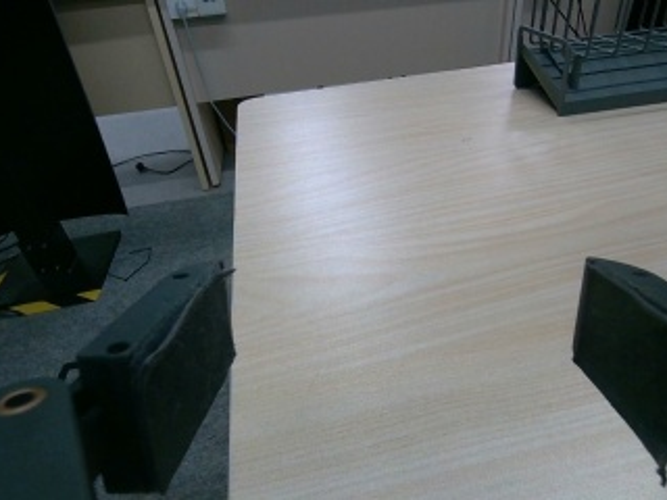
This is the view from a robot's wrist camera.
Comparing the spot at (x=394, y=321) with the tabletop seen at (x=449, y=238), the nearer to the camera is the spot at (x=394, y=321).
